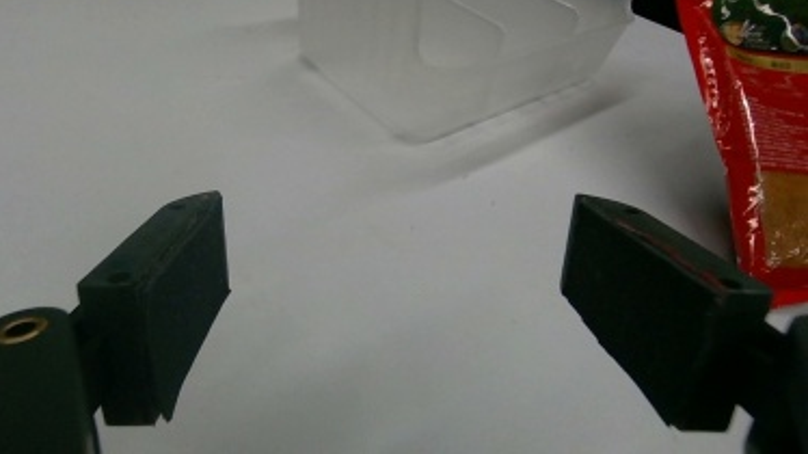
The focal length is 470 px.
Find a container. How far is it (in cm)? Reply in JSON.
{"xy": [456, 24], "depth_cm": 27.9}
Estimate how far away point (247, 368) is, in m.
0.165
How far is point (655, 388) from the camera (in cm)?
7.6
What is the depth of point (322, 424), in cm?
15.4
